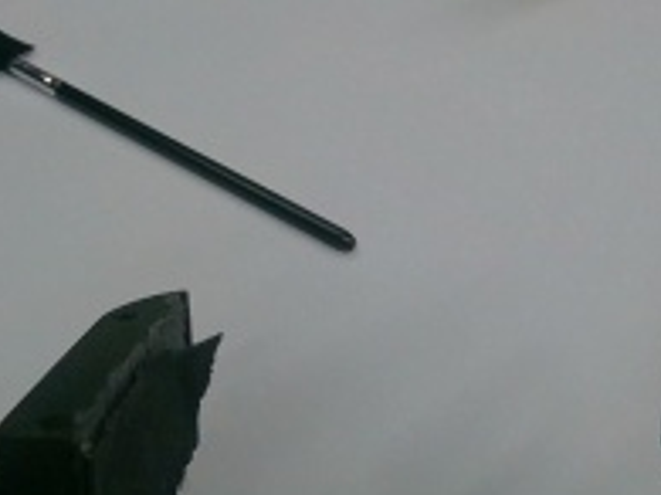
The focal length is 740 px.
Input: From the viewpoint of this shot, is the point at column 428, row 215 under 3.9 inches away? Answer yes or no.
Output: no
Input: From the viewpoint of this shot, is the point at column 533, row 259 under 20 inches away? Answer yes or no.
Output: yes
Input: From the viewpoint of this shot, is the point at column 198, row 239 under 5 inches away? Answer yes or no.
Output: no
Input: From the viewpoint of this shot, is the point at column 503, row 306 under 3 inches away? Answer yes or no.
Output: no
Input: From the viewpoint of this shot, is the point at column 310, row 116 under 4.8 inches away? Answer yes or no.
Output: no
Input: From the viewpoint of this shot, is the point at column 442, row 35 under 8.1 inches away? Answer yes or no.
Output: no
